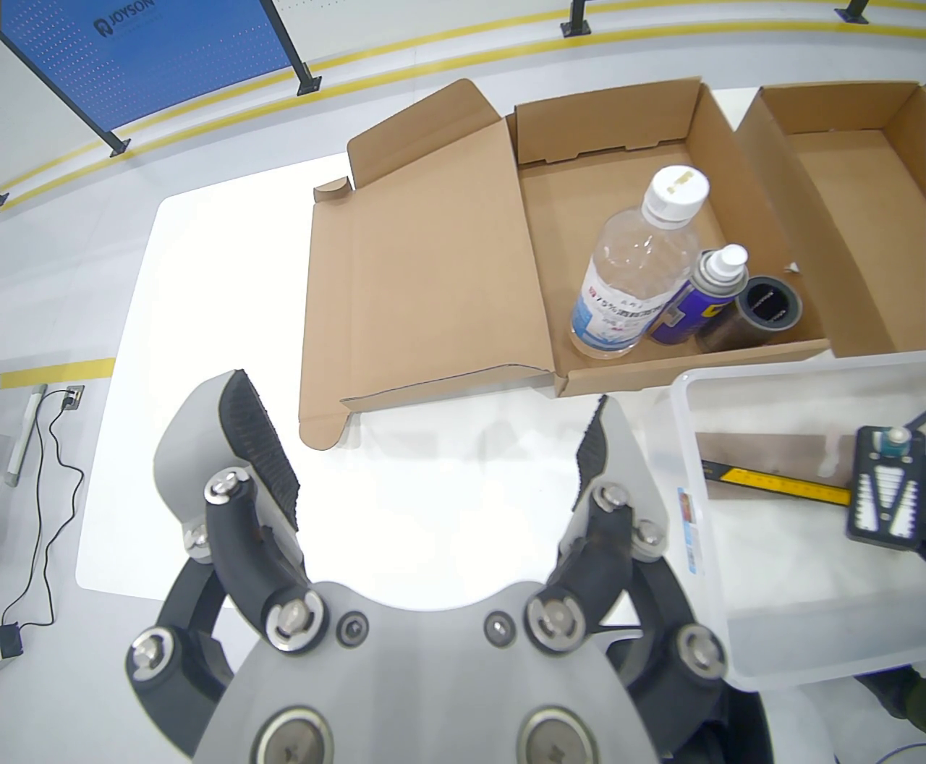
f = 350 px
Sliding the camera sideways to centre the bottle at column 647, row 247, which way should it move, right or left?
Right
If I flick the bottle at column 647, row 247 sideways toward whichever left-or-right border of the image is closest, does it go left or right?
Right
